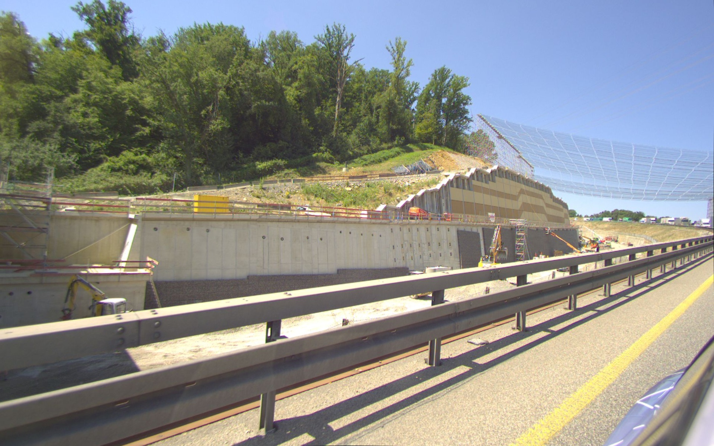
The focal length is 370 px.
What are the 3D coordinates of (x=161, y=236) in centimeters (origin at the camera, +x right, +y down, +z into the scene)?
(-1527, 134, 2954)

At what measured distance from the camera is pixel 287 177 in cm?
6878

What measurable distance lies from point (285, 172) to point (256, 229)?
116 feet

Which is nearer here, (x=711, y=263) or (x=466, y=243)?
(x=711, y=263)

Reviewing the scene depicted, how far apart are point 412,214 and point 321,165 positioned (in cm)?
2341

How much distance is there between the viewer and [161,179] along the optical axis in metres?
53.5

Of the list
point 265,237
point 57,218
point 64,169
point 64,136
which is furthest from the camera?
point 64,136

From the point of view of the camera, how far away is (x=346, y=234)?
43126mm

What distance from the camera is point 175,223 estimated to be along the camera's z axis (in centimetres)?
3041

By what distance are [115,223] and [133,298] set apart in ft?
23.5

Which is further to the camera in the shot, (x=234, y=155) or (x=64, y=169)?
(x=234, y=155)

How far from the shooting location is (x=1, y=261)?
67.6 feet

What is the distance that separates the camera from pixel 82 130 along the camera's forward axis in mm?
54483

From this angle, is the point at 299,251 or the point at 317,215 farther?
the point at 317,215

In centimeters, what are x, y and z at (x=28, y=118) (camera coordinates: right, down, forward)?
(-5111, -1523, 5834)

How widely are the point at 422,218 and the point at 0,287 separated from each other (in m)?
46.2

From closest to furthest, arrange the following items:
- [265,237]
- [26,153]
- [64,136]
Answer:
[265,237]
[26,153]
[64,136]

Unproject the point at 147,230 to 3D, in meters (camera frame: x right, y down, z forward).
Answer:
(-16.06, 0.91, 28.90)

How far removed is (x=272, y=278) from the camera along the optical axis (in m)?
35.3

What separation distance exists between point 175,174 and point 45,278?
33907 millimetres

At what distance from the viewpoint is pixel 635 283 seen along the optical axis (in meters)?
9.14

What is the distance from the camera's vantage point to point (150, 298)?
28.0 meters

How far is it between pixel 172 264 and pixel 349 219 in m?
19.7
